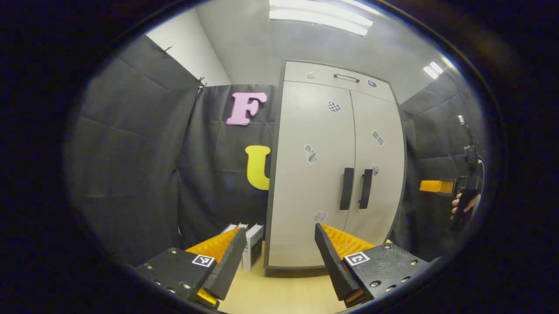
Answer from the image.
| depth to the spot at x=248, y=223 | 88 cm. |
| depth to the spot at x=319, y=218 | 41 cm. |
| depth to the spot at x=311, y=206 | 41 cm. |
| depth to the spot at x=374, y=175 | 41 cm. |
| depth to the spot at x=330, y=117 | 44 cm. |
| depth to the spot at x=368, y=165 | 42 cm. |
